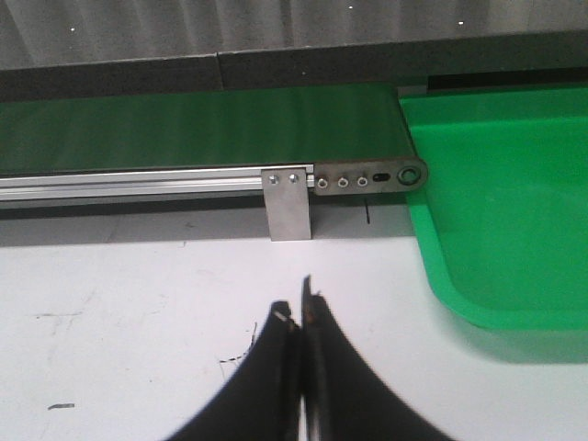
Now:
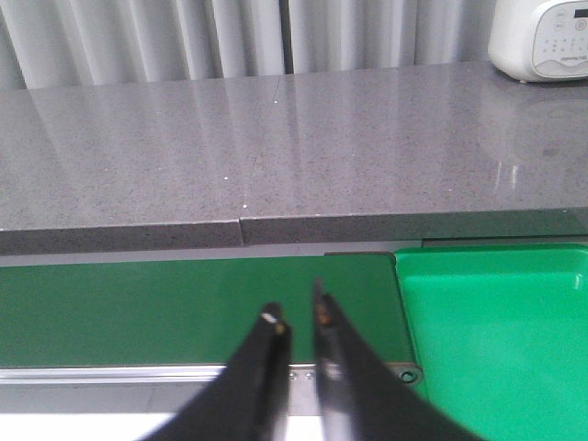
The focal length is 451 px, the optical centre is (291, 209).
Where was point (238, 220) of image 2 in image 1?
[216, 55]
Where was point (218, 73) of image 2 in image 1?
out of view
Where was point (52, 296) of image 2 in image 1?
[0, 125]
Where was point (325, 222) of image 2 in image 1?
[316, 57]
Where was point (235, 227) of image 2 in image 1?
[213, 64]
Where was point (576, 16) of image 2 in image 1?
out of view
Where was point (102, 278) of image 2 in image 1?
[58, 110]
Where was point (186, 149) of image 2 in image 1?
[163, 13]
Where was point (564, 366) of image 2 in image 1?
out of view
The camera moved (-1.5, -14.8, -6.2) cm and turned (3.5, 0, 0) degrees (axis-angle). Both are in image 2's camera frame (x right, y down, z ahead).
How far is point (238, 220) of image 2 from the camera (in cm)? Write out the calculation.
In image 1: (216, 55)
Lens distortion: small
Corrected for the turn = (216, 55) rotated by (-3.5, 0, 0) degrees = (217, 85)
Parallax in y = 85 - 220 = -135 px
Pixels from centre = 85 - 209 = -124 px
Depth = (focal length · move down - pixels from centre · move ahead) / parallax = (451 · (-14.8) - (-124) · (-6.2)) / (-135) = (-6674.8 - 768.8) / (-135) = -7443.6 / (-135) = 55.1 cm
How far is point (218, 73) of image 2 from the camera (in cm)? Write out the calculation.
In image 1: out of view, so can't triangulate
Depth by eye ≈ 112.1 cm
